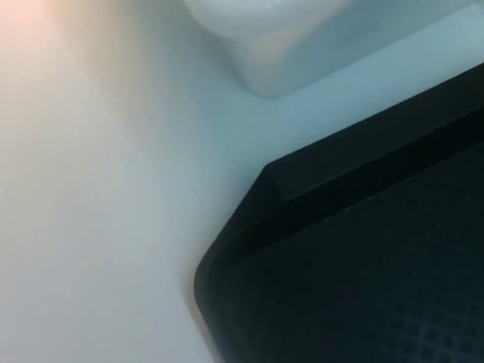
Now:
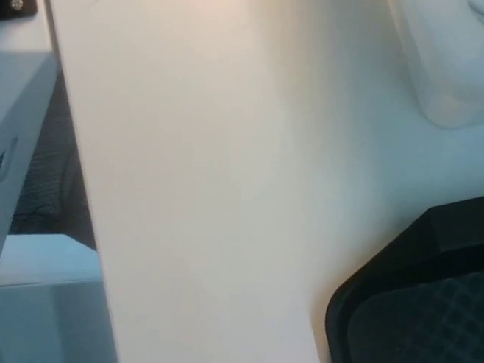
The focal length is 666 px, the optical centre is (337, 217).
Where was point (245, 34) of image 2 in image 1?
[63, 57]
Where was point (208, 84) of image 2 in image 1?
[36, 109]
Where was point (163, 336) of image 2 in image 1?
[39, 354]
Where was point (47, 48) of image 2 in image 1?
out of view
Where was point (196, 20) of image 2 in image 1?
[12, 55]
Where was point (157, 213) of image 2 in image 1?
[9, 240]
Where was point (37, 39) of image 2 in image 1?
out of view
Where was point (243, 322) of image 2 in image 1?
[117, 320]
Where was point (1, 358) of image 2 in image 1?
out of view
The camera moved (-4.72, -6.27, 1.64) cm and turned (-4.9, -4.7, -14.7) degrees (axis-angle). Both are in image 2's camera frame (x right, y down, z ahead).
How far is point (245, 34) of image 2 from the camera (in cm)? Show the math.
Match in image 1: (63, 57)
Lens distortion: small
With the camera's turn undone = (63, 57) rotated by (4.9, 4.7, 14.7) degrees = (174, -57)
Shift in y = -57 − 34 = -91 px
Pixels from centre = -57 − 217 = -274 px
Depth = (focal length × move down − pixels from centre × move ahead) ÷ shift = (666 × (-6.27) − (-274) × 1.64) ÷ (-91) = (-4175.82 − (-449.36)) ÷ (-91) = -3726.46 ÷ (-91) = 41.0 cm
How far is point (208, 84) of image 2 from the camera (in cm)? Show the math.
Match in image 1: (36, 109)
Lens distortion: small
With the camera's turn undone = (36, 109) rotated by (4.9, 4.7, 14.7) degrees = (137, -11)
Shift in y = -11 − 84 = -95 px
Pixels from centre = -11 − 217 = -228 px
Depth = (focal length × move down − pixels from centre × move ahead) ÷ shift = (666 × (-6.27) − (-228) × 1.64) ÷ (-95) = (-4175.82 − (-373.92)) ÷ (-95) = -3801.9 ÷ (-95) = 40.0 cm
